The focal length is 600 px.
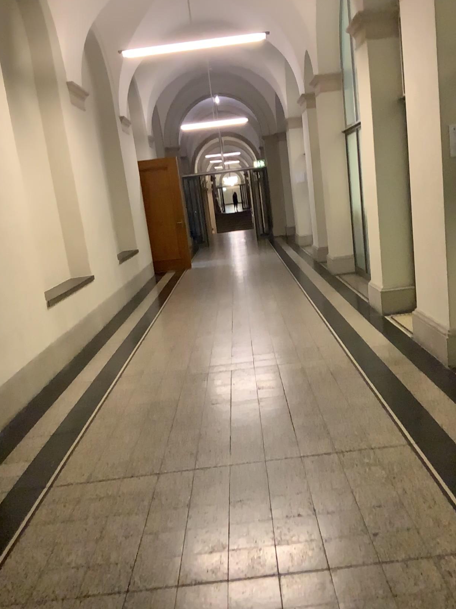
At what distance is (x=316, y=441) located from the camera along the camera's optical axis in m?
3.48

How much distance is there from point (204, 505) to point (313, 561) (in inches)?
28.2

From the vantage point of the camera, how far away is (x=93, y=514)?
2945mm

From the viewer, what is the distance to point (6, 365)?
4.55 m

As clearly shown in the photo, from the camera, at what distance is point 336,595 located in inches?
84.2

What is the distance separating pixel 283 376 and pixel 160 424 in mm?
1152

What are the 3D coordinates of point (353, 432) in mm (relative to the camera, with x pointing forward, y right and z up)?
(3524, 749, -768)

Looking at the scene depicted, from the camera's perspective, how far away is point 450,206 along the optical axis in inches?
168

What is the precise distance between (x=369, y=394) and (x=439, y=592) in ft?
6.85

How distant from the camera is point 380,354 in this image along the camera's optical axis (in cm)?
491

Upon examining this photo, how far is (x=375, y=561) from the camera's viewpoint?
2.30 meters

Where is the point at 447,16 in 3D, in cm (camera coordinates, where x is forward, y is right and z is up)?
(403, 148, 194)

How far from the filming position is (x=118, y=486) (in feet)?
10.6

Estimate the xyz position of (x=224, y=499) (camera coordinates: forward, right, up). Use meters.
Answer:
(2.93, -0.02, -0.97)

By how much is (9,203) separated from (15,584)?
3.26 meters

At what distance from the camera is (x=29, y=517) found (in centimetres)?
299

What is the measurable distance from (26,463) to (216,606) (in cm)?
191
